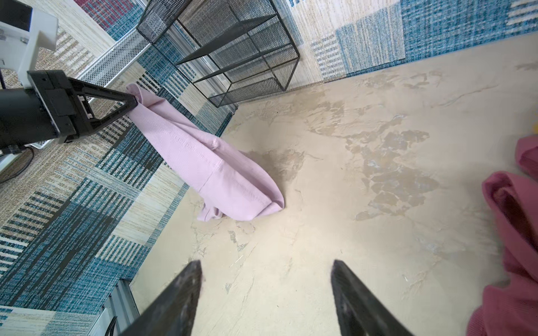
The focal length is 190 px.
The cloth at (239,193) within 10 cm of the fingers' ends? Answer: nope
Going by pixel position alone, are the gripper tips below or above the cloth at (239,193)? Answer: below
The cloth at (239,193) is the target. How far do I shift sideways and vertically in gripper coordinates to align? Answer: left by 4.5 cm, then down by 11.3 cm
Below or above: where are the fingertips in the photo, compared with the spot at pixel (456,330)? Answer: above
